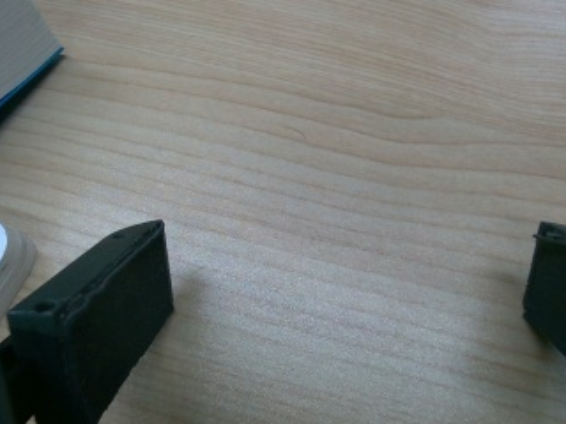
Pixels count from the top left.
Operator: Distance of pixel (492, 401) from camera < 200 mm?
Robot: Yes.
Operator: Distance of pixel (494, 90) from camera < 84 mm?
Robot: No.
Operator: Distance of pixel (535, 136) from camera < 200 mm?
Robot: Yes.
